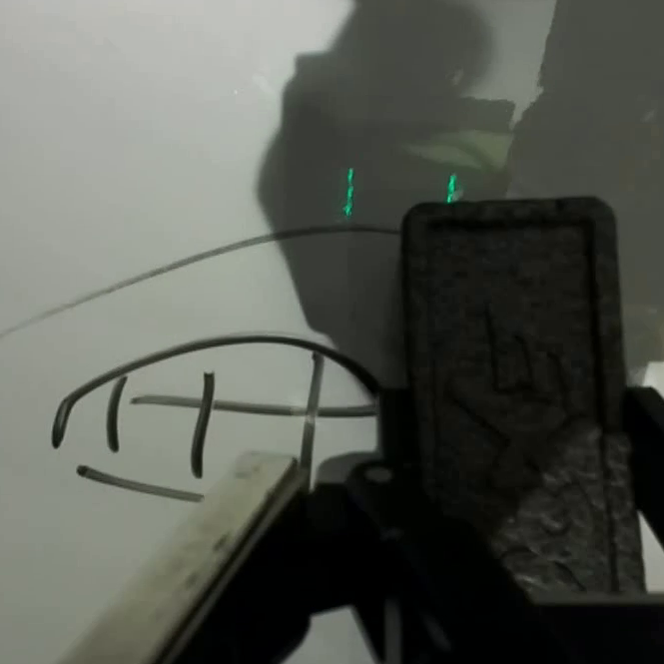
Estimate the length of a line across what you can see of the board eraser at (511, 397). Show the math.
Real size ≈ 4.5 cm
Edge pixels: (414, 406), (624, 388)
Size in the image = sqrt((624 - 414)^2 + (406 - 388)^2) = 211 px
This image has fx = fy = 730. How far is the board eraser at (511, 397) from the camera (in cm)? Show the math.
Depth = focal length * real size / size in the image = 730 * 4.5 / 211 = 15.6 cm
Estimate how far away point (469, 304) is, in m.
0.156
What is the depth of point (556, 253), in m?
0.158
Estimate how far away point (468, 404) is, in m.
0.153
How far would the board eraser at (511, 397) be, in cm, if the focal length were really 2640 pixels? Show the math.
Depth = focal length * real size / size in the image = 2640 * 4.5 / 211 = 56.3 cm
